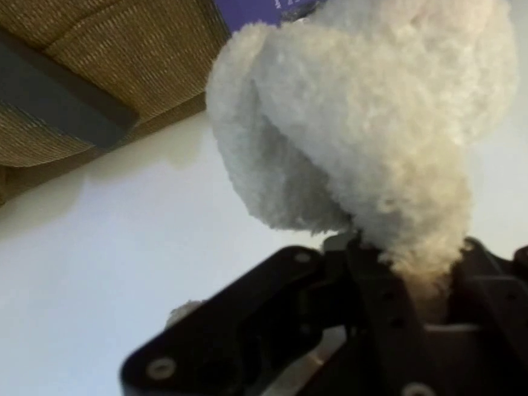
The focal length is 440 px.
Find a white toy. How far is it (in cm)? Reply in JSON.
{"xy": [357, 94], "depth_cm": 10.6}
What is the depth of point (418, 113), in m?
0.108
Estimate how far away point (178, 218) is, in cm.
46.9
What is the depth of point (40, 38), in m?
0.307
